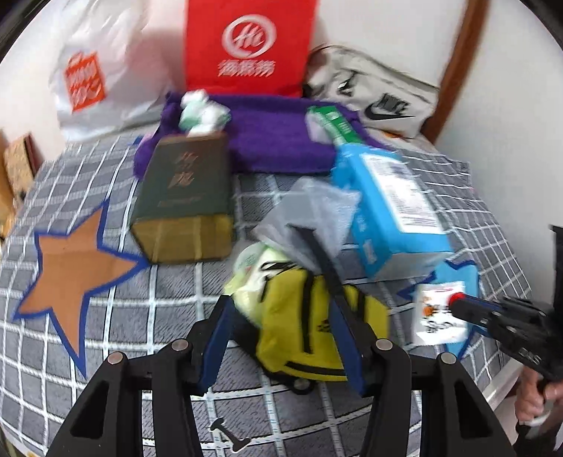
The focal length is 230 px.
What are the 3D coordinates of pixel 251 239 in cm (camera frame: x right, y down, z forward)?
(-2.8, 1.1, 21.7)

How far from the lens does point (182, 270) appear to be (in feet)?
0.605

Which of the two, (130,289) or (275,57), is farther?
(275,57)

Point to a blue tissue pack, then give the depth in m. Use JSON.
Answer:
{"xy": [389, 215], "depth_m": 0.188}

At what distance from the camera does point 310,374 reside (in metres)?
0.123

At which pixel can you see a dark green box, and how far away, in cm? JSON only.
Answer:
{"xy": [185, 197], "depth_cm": 15.6}

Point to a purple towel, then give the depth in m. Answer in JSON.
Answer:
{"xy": [278, 141], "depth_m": 0.334}

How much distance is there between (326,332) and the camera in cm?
14.5

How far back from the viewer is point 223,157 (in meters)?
0.196

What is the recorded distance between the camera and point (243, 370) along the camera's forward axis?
0.463 ft

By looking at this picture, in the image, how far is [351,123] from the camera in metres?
0.381

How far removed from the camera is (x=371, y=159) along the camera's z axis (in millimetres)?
240

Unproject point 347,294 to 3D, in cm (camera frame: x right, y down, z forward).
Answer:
(4.9, 4.9, 16.0)

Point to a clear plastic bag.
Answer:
(308,215)

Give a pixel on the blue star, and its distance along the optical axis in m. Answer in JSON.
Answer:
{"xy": [467, 275], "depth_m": 0.222}

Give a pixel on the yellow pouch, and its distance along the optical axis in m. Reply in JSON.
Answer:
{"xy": [304, 319], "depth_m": 0.142}

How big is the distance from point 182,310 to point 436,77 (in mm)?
825

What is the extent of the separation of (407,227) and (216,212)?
0.528 feet

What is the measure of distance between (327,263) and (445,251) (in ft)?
0.399

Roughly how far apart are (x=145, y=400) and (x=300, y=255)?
186 millimetres

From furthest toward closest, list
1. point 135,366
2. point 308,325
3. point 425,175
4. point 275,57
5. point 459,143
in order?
point 459,143
point 425,175
point 275,57
point 308,325
point 135,366

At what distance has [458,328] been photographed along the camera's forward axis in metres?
0.149

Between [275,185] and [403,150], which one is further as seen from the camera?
[403,150]
